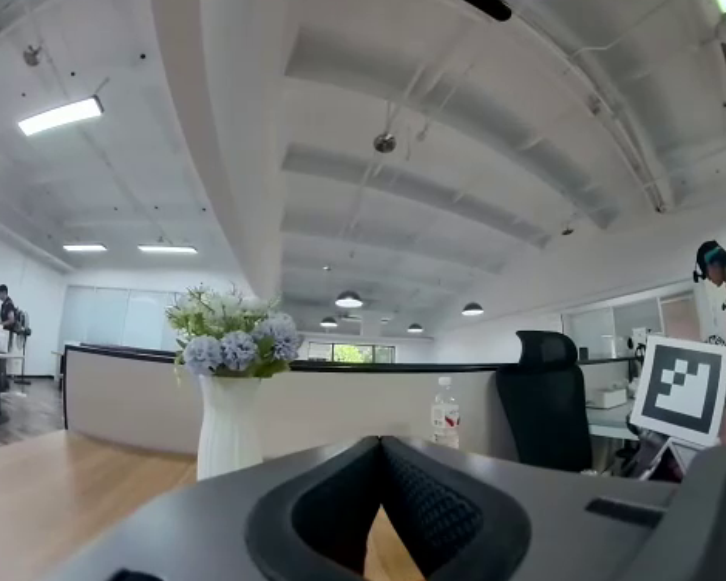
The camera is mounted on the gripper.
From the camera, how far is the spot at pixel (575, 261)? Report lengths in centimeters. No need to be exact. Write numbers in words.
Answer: three hundred eighty-three centimetres
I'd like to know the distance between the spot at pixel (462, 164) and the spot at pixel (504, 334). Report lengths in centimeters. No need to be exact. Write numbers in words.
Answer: three hundred ninety-eight centimetres
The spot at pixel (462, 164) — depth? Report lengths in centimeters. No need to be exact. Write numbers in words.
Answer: two hundred ninety-four centimetres
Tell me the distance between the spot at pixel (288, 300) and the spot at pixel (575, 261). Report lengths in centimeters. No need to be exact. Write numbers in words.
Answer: seven hundred two centimetres
